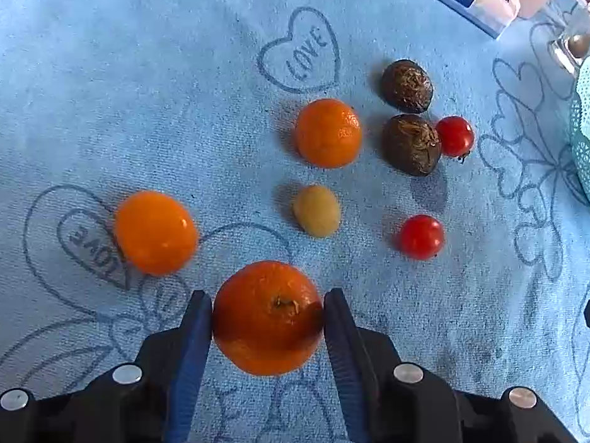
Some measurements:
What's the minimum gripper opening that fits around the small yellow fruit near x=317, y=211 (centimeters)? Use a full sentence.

The small yellow fruit near x=317, y=211 is approximately 2.6 centimeters in width.

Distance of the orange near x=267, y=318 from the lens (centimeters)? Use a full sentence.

The orange near x=267, y=318 appears at a camera distance of 11.4 centimeters.

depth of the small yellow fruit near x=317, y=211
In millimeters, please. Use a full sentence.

The small yellow fruit near x=317, y=211 is at a depth of 200 millimeters.

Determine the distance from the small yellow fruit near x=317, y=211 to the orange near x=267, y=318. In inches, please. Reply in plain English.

Straight-line distance, the small yellow fruit near x=317, y=211 to the orange near x=267, y=318: 3.7 inches.

